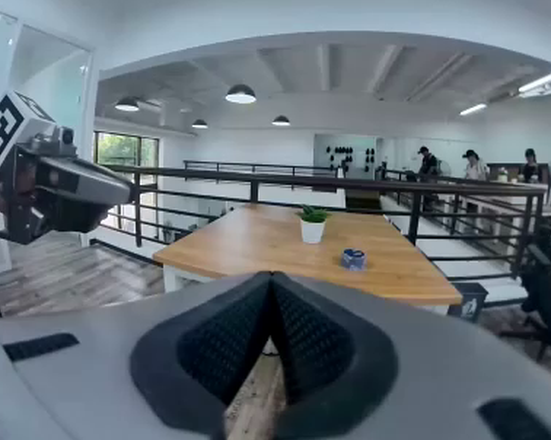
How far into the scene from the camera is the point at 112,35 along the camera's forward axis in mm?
1715

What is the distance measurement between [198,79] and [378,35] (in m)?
5.472

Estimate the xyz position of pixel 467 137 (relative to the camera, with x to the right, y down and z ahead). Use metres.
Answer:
(6.563, -2.414, 5.725)

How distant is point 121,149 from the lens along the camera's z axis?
592.0 centimetres

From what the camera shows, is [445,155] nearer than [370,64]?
No

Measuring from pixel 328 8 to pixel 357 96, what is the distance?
599.6 cm

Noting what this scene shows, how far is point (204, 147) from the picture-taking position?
7.588 meters

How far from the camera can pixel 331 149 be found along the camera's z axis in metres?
7.268

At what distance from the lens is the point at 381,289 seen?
2.071 feet

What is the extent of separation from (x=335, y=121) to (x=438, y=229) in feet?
15.789

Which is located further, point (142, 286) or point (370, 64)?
point (370, 64)

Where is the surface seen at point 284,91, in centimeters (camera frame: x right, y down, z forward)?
(32.2, -407.1, 618.3)

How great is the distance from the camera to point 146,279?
1947 mm

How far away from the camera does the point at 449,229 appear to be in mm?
2992

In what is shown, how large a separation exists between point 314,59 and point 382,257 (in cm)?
524.4

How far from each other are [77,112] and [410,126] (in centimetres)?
829.9

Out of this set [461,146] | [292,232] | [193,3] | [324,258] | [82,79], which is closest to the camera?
[324,258]

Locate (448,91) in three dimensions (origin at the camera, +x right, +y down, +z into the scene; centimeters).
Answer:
(506.0, -340.2, 463.1)

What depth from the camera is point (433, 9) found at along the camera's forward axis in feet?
3.325

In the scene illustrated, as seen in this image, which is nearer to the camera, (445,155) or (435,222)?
(435,222)

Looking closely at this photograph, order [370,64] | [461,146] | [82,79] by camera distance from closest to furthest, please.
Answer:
[82,79] < [370,64] < [461,146]

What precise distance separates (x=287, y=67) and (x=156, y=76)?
363.3 cm

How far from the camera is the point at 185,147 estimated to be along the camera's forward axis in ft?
25.249
